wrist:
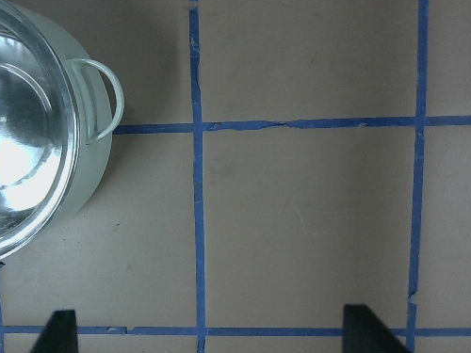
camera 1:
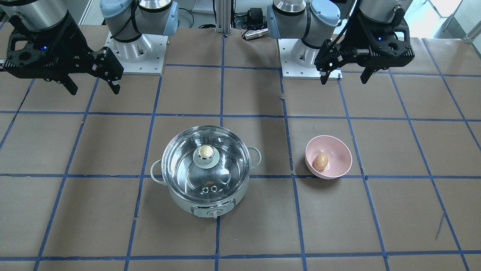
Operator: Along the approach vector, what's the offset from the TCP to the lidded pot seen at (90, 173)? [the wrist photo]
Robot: approx. 25.9 centimetres
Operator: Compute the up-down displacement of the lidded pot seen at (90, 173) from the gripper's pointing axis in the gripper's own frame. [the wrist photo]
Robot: up: 2.1 centimetres
